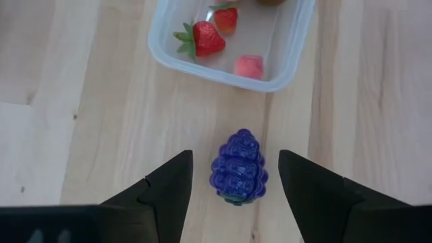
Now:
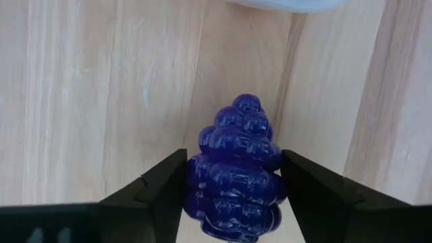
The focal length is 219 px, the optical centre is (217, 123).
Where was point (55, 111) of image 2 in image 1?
[136, 141]
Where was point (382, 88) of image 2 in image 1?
[318, 129]
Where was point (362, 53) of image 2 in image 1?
[305, 110]
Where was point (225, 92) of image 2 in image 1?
[232, 131]
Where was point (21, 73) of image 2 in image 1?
[121, 121]
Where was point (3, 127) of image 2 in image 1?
[105, 151]
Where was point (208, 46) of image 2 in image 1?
[223, 107]
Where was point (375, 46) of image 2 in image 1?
[311, 107]
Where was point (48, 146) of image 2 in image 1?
[129, 162]
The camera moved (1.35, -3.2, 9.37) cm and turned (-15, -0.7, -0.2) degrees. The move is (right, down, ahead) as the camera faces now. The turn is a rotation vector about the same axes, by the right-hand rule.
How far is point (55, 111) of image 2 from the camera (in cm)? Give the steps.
In image 1: (136, 141)
Lens distortion: small
With the camera's turn undone = (136, 141) rotated by (15, 0.7, 0.2) degrees = (138, 83)
Parallax in x = 138 - 55 = 83 px
Pixels from centre = 138 - 217 = -79 px
Depth = (focal length × move right - pixels from centre × move ahead) / parallax = (219 × 1.35 - (-79) × 9.37) / 83 = (295.65 - (-740.23)) / 83 = 1035.88 / 83 = 12.5 cm
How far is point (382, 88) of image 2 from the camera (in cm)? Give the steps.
In image 1: (318, 129)
Lens distortion: small
With the camera's turn undone = (318, 129) rotated by (15, 0.7, 0.2) degrees = (324, 71)
Parallax in x = 324 - 382 = -58 px
Pixels from centre = 324 - 217 = 107 px
Depth = (focal length × move right - pixels from centre × move ahead) / parallax = (219 × 1.35 - 107 × 9.37) / (-58) = (295.65 - 1002.59) / (-58) = -706.94 / (-58) = 12.2 cm
